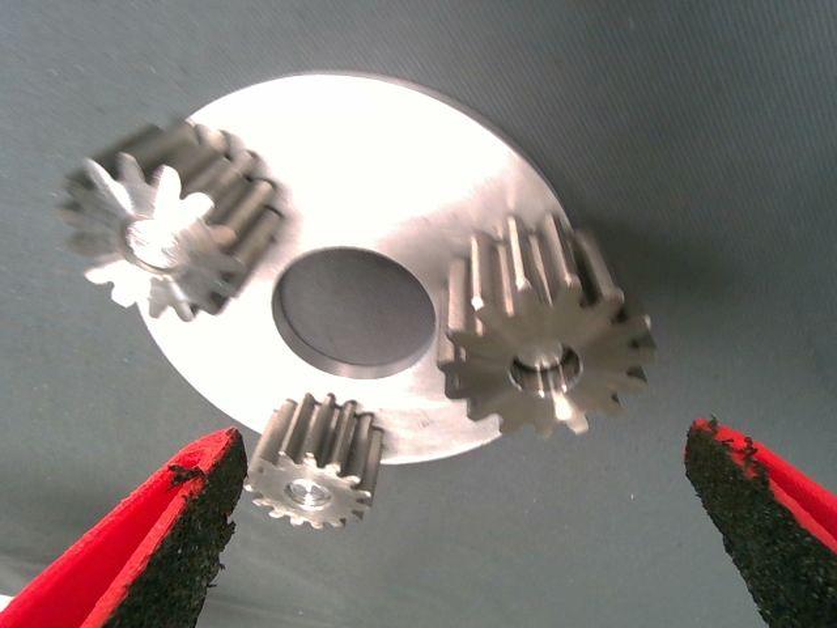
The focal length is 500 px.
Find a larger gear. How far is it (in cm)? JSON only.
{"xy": [543, 343], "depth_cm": 11.2}
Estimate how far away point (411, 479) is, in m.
0.21
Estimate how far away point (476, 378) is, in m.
0.12
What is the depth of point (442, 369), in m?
0.12
